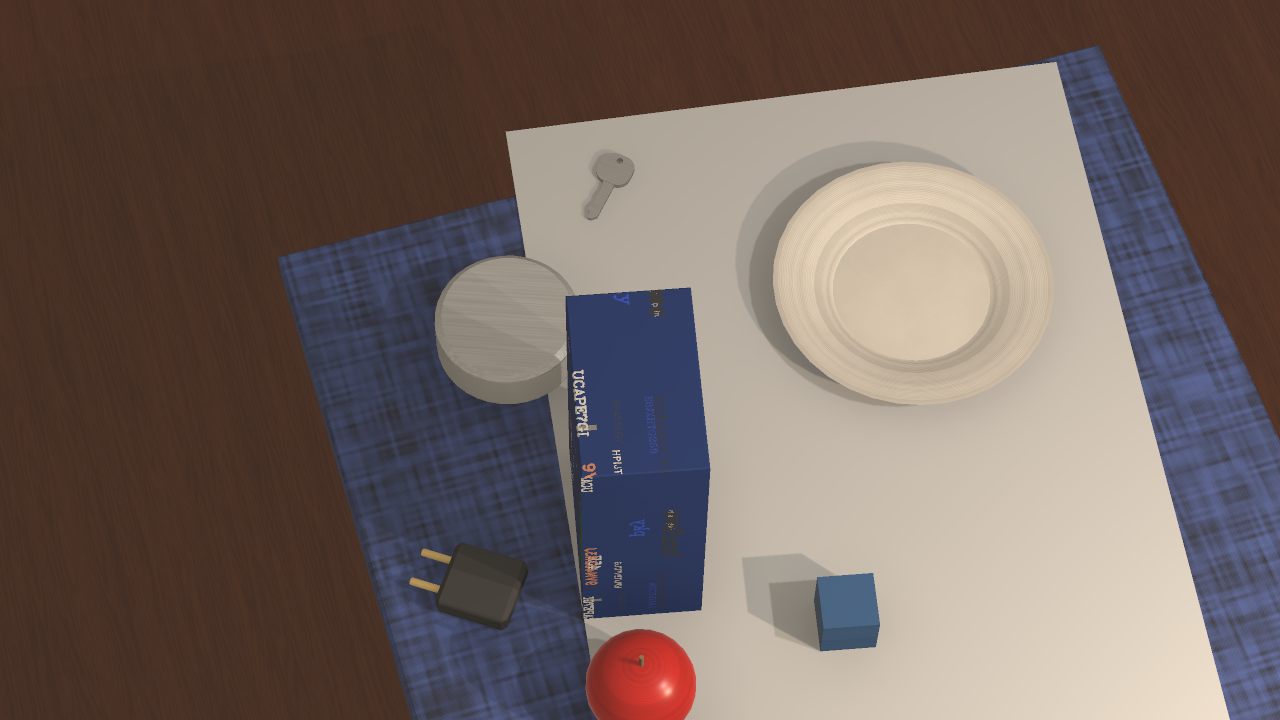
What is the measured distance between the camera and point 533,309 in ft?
5.971

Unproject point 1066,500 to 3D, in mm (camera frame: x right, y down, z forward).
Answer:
(246, 81, 1803)

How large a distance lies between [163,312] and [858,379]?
1.140 meters

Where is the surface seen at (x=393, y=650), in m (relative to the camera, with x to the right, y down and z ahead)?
(-0.139, 0.164, 1.760)

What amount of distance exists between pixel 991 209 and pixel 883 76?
1.079 m

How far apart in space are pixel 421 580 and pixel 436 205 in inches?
44.84

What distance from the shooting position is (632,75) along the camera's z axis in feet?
9.654

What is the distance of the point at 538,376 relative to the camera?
71.03 inches

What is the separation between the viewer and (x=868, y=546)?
178.8cm

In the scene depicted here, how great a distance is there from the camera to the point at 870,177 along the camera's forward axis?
74.35 inches

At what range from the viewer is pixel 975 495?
1.804 metres

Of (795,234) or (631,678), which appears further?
(795,234)

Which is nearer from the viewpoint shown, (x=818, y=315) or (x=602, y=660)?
(x=602, y=660)

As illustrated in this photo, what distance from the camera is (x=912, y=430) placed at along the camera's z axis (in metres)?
1.824

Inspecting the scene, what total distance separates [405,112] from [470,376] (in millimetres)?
1146

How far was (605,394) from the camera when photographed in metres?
1.629

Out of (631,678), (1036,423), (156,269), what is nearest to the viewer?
(631,678)

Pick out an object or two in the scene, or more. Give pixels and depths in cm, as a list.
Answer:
- can (504,329): 181.4 cm
- block (846,612): 173.3 cm
